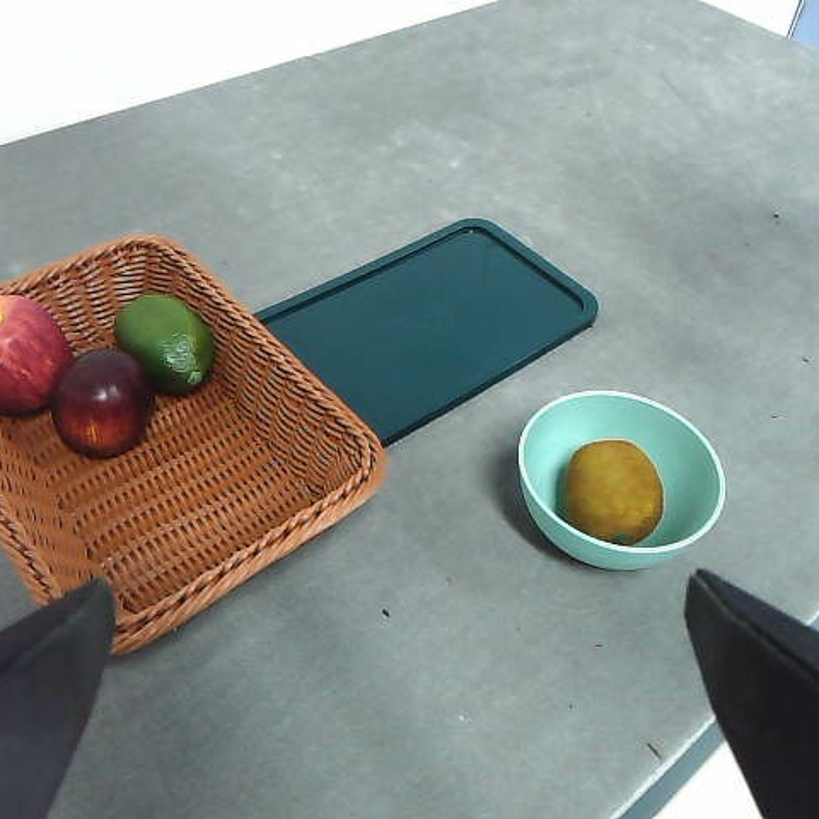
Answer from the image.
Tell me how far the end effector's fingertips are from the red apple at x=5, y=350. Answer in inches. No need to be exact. 17 inches
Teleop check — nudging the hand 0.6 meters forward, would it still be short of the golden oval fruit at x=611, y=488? nope
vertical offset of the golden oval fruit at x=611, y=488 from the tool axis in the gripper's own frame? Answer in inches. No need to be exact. down: 5 inches
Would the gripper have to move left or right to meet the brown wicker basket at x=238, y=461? left
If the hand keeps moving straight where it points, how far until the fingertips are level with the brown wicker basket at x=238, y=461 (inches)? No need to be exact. 14 inches
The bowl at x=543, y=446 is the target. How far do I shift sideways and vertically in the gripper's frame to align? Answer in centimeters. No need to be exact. right: 9 centimeters, then down: 12 centimeters
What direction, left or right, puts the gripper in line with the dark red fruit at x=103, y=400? left
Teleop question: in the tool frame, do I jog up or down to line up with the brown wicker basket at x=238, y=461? down
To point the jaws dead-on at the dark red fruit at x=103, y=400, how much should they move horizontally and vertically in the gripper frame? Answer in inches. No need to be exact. left: 7 inches, then down: 3 inches
